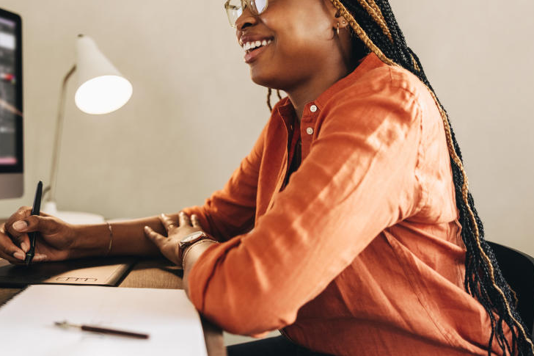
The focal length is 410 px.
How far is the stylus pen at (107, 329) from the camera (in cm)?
48.3
